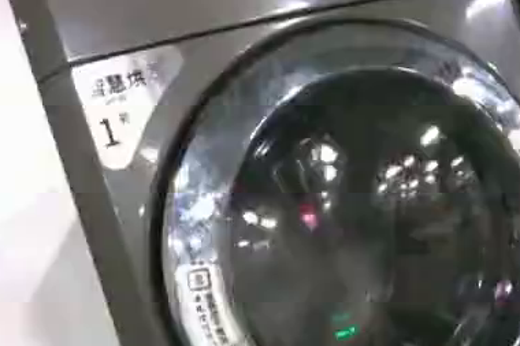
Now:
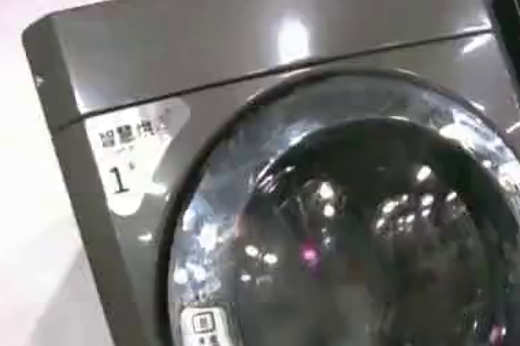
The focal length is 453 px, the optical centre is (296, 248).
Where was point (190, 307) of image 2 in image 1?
[186, 263]
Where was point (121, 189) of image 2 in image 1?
[111, 142]
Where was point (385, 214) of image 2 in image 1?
[387, 178]
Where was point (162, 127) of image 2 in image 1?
[154, 77]
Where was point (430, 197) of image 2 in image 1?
[435, 162]
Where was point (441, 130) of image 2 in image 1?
[449, 85]
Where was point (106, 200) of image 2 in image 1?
[96, 153]
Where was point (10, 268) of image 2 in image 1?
[6, 235]
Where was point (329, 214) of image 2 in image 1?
[329, 176]
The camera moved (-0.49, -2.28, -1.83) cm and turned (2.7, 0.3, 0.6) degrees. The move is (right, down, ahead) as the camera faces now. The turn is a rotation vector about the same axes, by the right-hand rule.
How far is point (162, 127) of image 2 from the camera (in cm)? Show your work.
Match in image 1: (154, 77)
Lens distortion: small
With the camera's turn undone = (154, 77) rotated by (-2.7, -0.3, -0.6) degrees = (152, 102)
Disparity in y = 102 − 127 = -25 px
Pixels from centre = 102 − 248 = -146 px
Depth = (focal length × move down − pixels from centre × move ahead) / disparity = (453 × (-2.28) − (-146) × (-1.83)) / (-25) = (-1032.84 − 267.18) / (-25) = -1300.02 / (-25) = 52.0 cm
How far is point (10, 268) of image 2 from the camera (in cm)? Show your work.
Match in image 1: (6, 235)
Lens distortion: small
With the camera's turn undone = (6, 235) rotated by (-2.7, -0.3, -0.6) degrees = (3, 259)
Disparity in y = 259 − 268 = -9 px, too small to triangulate
Estimated depth ≈ 108.0 cm
